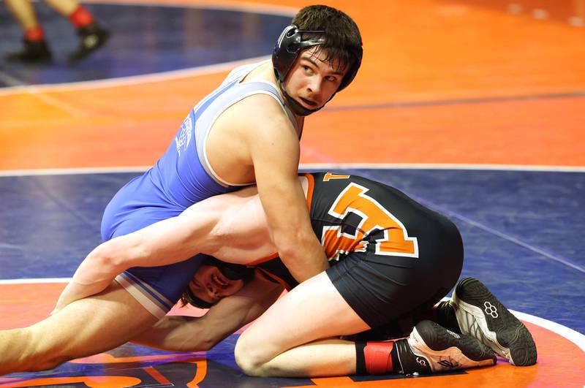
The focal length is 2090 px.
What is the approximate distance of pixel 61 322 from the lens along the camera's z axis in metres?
7.14

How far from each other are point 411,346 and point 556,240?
11.1ft

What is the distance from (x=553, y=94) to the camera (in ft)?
57.8

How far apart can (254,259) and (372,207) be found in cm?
47

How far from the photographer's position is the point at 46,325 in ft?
23.3

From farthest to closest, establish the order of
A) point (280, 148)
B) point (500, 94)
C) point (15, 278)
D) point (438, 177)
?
point (500, 94)
point (438, 177)
point (15, 278)
point (280, 148)

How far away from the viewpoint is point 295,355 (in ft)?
23.4

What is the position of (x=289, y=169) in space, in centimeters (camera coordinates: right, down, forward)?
(-1, -8, 688)

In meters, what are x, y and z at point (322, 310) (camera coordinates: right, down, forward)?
(0.10, 0.39, 7.05)

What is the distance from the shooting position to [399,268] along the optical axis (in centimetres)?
710

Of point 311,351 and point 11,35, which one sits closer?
point 311,351

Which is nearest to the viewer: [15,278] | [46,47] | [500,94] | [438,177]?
[15,278]

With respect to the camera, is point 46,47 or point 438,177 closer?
point 438,177

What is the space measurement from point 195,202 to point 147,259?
39 centimetres

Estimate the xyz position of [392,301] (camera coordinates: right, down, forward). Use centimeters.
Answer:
(34, 37, 715)

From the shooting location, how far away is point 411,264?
7.09 metres

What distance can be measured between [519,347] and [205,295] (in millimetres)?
1255

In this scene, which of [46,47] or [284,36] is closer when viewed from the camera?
[284,36]

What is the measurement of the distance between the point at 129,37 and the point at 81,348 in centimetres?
1736

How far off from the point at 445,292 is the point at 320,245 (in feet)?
1.66

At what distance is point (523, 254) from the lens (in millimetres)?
9980

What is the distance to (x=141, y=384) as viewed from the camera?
23.1 ft

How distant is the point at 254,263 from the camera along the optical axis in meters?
7.43
